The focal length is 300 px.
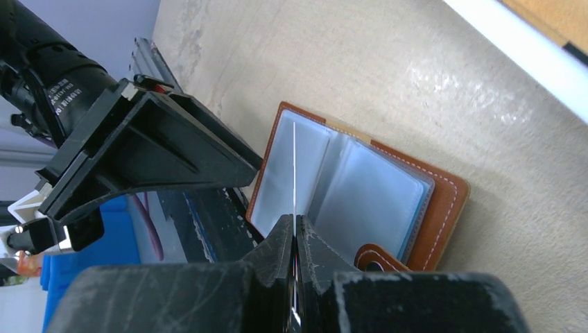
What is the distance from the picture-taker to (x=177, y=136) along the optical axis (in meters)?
0.190

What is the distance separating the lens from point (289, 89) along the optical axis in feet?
0.762

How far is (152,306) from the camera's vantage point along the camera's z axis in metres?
0.031

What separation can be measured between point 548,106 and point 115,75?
732 millimetres

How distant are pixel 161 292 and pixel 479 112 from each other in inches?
5.54

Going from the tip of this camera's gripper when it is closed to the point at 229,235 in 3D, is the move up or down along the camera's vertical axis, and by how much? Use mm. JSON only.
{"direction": "down", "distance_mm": 34}

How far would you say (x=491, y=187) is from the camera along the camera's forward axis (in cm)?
12.5

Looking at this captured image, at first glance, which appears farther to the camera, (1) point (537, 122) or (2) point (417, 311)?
(1) point (537, 122)

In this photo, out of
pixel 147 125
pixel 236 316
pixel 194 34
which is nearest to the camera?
pixel 236 316

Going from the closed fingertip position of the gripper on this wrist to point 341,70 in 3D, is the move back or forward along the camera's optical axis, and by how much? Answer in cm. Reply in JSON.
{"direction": "forward", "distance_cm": 4.5}

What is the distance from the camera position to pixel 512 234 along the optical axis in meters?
0.118

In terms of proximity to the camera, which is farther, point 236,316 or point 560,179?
point 560,179

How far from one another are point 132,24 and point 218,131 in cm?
52.3

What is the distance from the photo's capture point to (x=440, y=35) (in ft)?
0.477

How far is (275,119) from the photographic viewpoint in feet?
0.772

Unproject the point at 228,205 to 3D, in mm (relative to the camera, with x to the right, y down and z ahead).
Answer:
(-67, 32, 284)

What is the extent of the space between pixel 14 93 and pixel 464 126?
0.267 m

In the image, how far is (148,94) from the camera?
0.579 feet

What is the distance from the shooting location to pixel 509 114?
122mm

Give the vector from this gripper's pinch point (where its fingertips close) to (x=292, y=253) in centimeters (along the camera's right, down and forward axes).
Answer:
(0.0, 0.1, -5.1)

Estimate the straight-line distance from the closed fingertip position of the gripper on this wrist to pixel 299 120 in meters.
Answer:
0.082

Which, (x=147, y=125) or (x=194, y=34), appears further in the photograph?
(x=194, y=34)

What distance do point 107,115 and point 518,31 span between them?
0.202 metres

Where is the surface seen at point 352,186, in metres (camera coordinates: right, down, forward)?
(0.029, 0.009, 0.163)

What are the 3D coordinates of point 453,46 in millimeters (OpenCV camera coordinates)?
(73, -59, 140)

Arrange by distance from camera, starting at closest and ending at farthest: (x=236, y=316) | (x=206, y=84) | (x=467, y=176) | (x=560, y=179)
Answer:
(x=236, y=316) < (x=560, y=179) < (x=467, y=176) < (x=206, y=84)

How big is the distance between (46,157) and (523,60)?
0.796m
